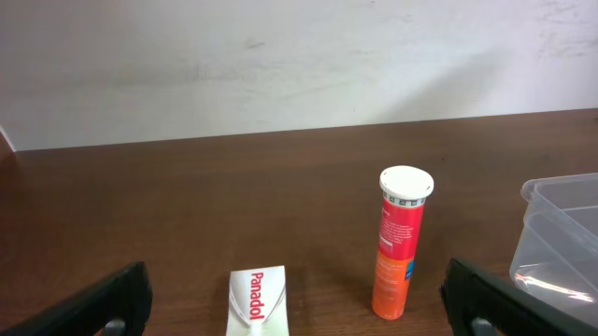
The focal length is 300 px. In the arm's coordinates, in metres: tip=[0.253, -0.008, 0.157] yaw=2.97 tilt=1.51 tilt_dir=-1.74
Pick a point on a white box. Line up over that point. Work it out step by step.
White box: at (258, 285)
Where the gripper would land: below the picture
Offset right in the picture ≈ -0.042 m
Offset up in the picture ≈ 0.112 m
Picture right, in the arm's axes = (cos(yaw), sin(yaw)) = (cos(2.97), sin(2.97)) = (-0.985, 0.171)
Picture up, in the arm's axes = (-sin(yaw), cos(yaw)) = (-0.171, -0.985)
Move = offset right × picture right + offset up × picture up = -0.042 × (-0.985, 0.171) + 0.112 × (-0.171, -0.985) = (0.022, -0.118) m
Goal = tip + move = (0.253, -0.008) + (0.022, -0.118) = (0.275, -0.126) m
Length of the move = √(0.022² + (-0.118)²) = 0.120 m
Lined up already (within 0.02 m)? 0.120 ≥ 0.02, so no
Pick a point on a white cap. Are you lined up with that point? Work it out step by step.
White cap: at (405, 182)
Where the gripper would land: below the picture
Offset right in the picture ≈ 0.070 m
Offset up in the picture ≈ 0.102 m
Picture right, in the arm's axes = (cos(yaw), sin(yaw)) = (cos(2.97), sin(2.97)) = (-0.985, 0.171)
Picture up, in the arm's axes = (-sin(yaw), cos(yaw)) = (-0.171, -0.985)
Move = offset right × picture right + offset up × picture up = 0.070 × (-0.985, 0.171) + 0.102 × (-0.171, -0.985) = (-0.086, -0.088) m
Goal = tip + move = (0.253, -0.008) + (-0.086, -0.088) = (0.167, -0.096) m
Length of the move = √((-0.086)² + (-0.088)²) = 0.123 m
Lined up (within 0.02 m)? 0.123 ≥ 0.02, so no
